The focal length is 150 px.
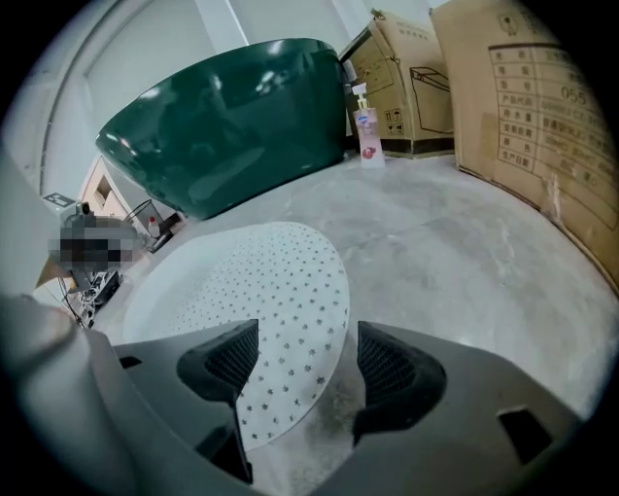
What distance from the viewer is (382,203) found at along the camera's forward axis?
245 mm

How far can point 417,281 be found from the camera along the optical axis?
0.401ft

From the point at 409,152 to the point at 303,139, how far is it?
1.259 ft

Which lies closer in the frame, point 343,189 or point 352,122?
point 343,189

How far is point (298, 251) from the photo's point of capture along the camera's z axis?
0.204 meters

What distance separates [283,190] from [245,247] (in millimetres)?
330

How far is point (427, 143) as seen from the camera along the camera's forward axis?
1.234 feet

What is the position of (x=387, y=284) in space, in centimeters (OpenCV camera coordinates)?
(7.6, 3.6, 13.2)

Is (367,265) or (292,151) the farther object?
(292,151)

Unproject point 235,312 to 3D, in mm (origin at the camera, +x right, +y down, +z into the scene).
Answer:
(-72, 63, 128)

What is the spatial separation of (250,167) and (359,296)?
0.557 metres

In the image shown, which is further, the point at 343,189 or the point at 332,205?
the point at 343,189

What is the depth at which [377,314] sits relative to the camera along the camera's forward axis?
114mm

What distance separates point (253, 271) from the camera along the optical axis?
0.204m

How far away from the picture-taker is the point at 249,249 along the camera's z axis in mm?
250

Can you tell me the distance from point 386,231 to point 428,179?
235mm

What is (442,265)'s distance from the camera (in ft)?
0.401

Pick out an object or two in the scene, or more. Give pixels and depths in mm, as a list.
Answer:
- pink bottle [369, 130]: 339 mm
